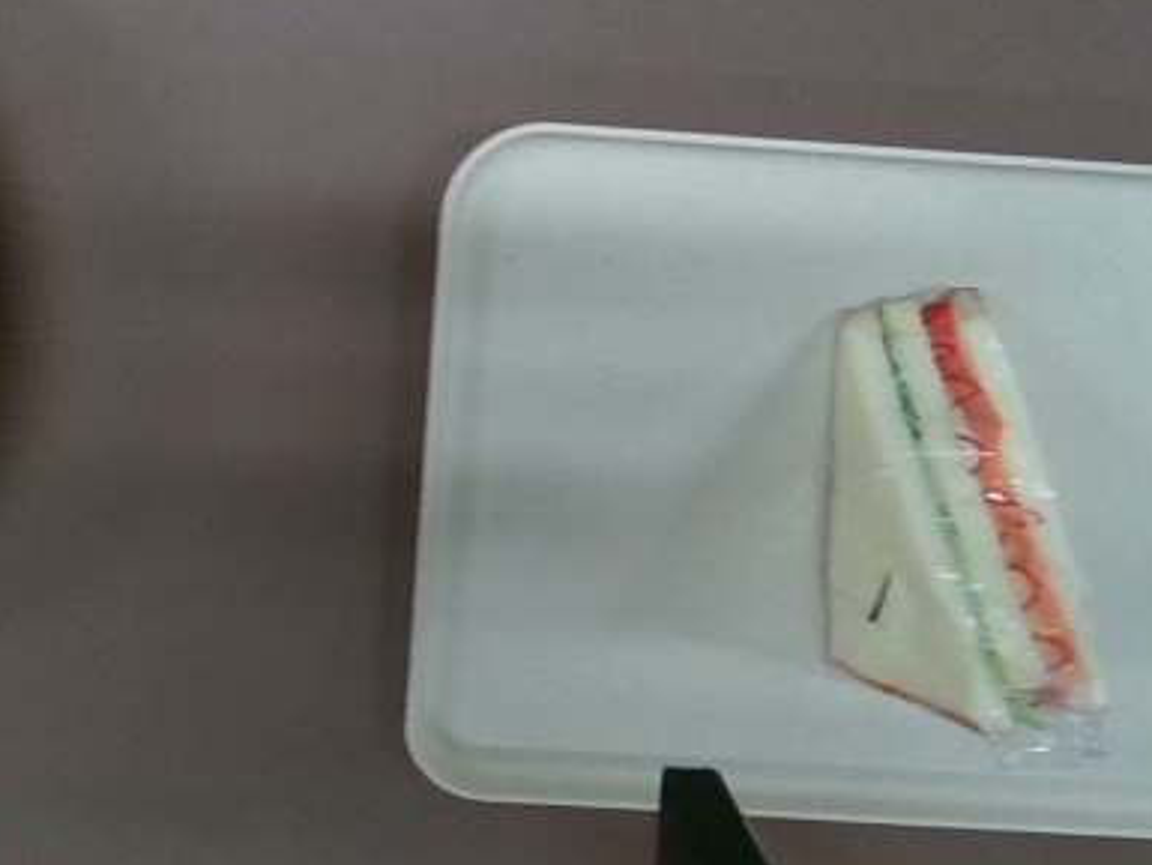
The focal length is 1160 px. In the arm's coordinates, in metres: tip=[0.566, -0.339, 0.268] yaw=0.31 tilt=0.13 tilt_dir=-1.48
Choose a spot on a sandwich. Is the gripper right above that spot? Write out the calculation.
Sandwich: at (953, 573)
Going straight down, the gripper lands at: (393, 342)
Gap right in the image ≈ 0.174 m
Gap up in the image ≈ -0.056 m
Image right, in the arm's axes = (cos(yaw), sin(yaw)) = (cos(0.31), sin(0.31)) = (0.952, 0.305)
Image up, in the arm's axes = (-sin(yaw), cos(yaw)) = (-0.305, 0.952)
Move = gap right * image right + gap up * image up = 0.174 * (0.952, 0.305) + (-0.056) * (-0.305, 0.952) = (0.183, 0.000) m
Target = tip + move = (0.566, -0.339) + (0.183, 0.000) = (0.749, -0.339) m
Length of the move = sqrt(0.183^2 + 0.000^2) = 0.183 m
Lined up (within 0.02 m)? 0.183 >= 0.02, so no
